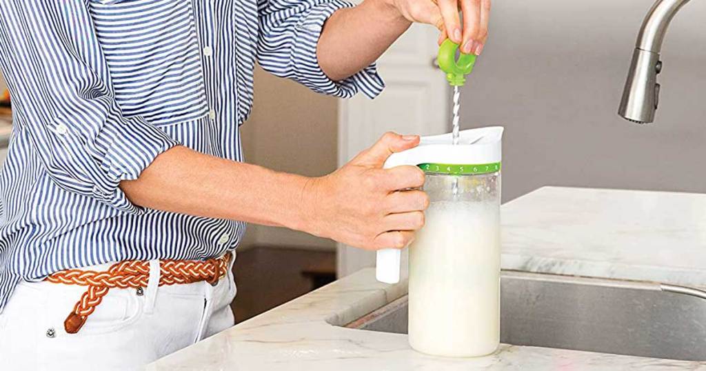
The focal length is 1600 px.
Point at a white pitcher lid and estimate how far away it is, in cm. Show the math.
Location: (458, 154)
Opposite edges: (385, 162), (500, 147)
Apparent size = √((500 - 385)² + (162 - 147)²) = 116 px
Physical size ≈ 11.3 cm
Depth = focal length · physical size / apparent size = 1600 · 11.3 / 116 = 155.9 cm
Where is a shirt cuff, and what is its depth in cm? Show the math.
Location: (128, 159)
Opposite edges: (107, 203), (146, 122)
Apparent size = √((146 - 107)² + (203 - 122)²) = 90 px
Physical size ≈ 9.3 cm
Depth = focal length · physical size / apparent size = 1600 · 9.3 / 90 = 165.3 cm
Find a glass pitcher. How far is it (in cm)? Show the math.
Location: (455, 246)
Opposite edges: (447, 354), (462, 132)
Apparent size = √((462 - 447)² + (354 - 132)²) = 223 px
Physical size ≈ 22.1 cm
Depth = focal length · physical size / apparent size = 1600 · 22.1 / 223 = 158.6 cm
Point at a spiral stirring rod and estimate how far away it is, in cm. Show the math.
Location: (456, 132)
Opposite edges: (454, 195), (456, 86)
Apparent size = √((456 - 454)² + (195 - 86)²) = 109 px
Physical size ≈ 10.8 cm
Depth = focal length · physical size / apparent size = 1600 · 10.8 / 109 = 158.5 cm
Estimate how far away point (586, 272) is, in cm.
201.1
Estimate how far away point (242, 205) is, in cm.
162.7
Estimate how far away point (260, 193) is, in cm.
161.8
